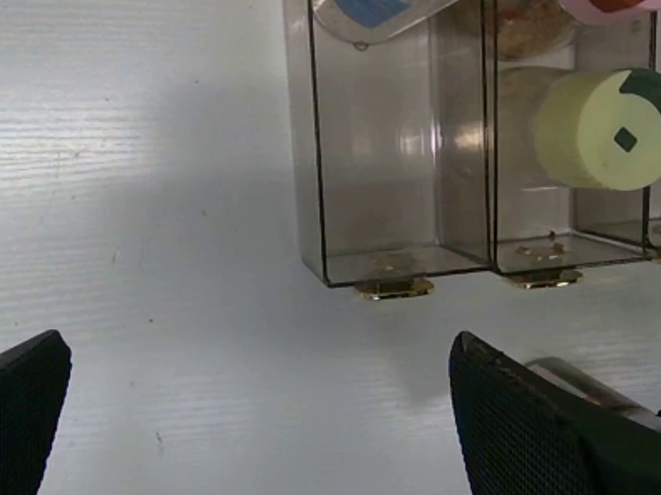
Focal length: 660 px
measured depth of the surface at x=280, y=121	340 mm.
the surface at x=377, y=395 vs the surface at x=141, y=173 nearer	The surface at x=141, y=173.
true distance the surface at x=156, y=413 to the surface at x=280, y=121	170 mm.
the surface at x=128, y=335 distance from lens	338 mm.
which nearer the surface at x=586, y=455 vs the surface at x=156, y=413	The surface at x=586, y=455.
the surface at x=320, y=79 depth value	341 mm.
